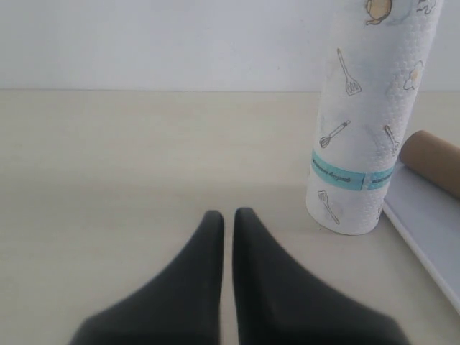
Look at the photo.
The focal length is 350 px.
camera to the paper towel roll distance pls Estimated at 0.302 m.
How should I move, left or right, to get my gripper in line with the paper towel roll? I'm going with right.
